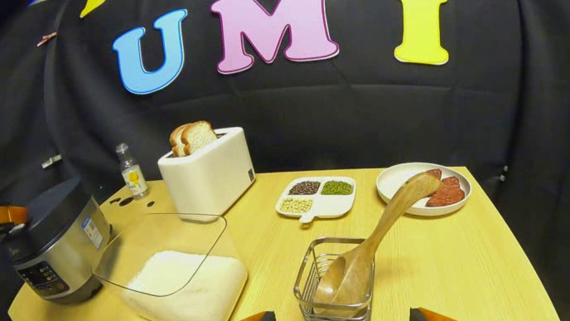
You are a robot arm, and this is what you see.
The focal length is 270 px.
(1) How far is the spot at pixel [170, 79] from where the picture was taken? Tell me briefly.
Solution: 784 millimeters, roughly.
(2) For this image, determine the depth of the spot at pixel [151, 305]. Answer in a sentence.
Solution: It's about 247 millimeters away.
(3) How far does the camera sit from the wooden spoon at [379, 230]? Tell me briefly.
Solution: Estimated at 263 millimeters.
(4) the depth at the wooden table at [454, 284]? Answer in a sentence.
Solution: It's 261 millimeters away.
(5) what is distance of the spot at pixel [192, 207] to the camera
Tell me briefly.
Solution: Somewhere near 540 millimeters.
